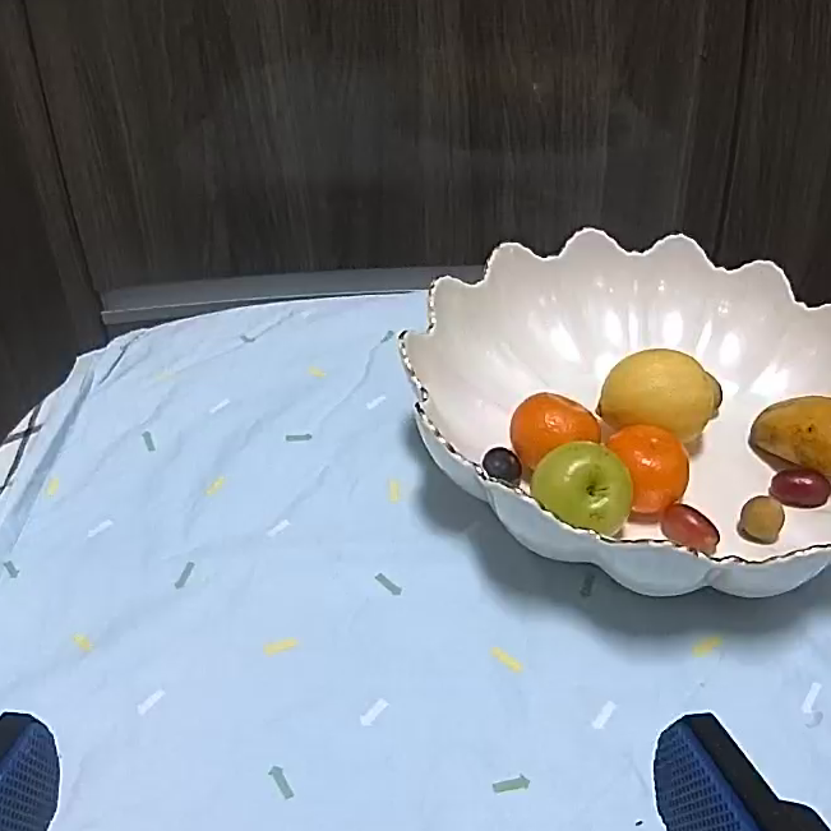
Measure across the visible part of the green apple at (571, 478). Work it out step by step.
Real size ≈ 4.6 cm
Endpoints: (540, 463), (630, 508)
Size in pixels = √((630 − 540)² + (508 − 463)²) = 101 px
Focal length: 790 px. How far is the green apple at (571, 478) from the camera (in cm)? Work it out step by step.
Distance = focal length × real size / size in pixels = 790 × 4.6 / 101 = 36.0 cm
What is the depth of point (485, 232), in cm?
65.6
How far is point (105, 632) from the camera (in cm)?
35.1
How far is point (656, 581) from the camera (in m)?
0.307
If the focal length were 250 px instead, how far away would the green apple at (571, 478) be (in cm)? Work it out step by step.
Distance = focal length × real size / size in pixels = 250 × 4.6 / 101 = 11.4 cm
